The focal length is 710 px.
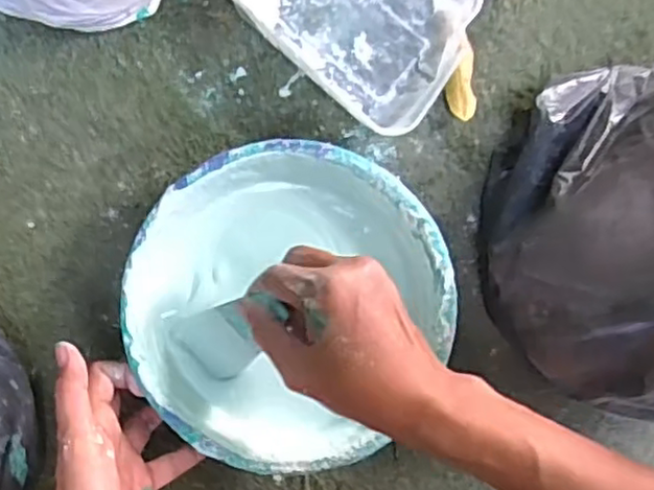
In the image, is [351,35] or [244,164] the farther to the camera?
[351,35]

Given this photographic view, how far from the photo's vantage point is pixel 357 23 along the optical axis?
0.54m

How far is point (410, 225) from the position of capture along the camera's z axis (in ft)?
1.52

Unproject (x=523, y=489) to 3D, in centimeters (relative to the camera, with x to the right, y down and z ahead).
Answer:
(8.9, 11.4, 33.8)

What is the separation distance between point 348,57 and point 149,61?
139 mm

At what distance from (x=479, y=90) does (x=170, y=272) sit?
0.27 metres

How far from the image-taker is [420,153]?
539 millimetres

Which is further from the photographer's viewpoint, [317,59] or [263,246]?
[317,59]

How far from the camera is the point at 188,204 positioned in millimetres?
438

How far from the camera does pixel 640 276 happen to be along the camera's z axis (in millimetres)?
432

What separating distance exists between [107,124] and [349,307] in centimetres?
23.5

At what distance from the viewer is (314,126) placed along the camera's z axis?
1.731ft

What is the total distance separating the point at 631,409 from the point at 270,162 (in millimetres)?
281

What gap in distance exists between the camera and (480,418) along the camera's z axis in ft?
1.15

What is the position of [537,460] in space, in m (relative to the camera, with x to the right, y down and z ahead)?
(0.095, 0.100, 0.337)

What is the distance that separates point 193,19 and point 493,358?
0.32 metres

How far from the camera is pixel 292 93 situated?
523 mm

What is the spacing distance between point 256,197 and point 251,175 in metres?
0.02

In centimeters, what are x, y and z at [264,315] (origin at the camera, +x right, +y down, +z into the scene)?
(-3.5, 3.9, 39.2)

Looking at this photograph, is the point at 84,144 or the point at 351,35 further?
the point at 351,35

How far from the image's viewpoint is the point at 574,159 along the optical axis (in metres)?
0.50
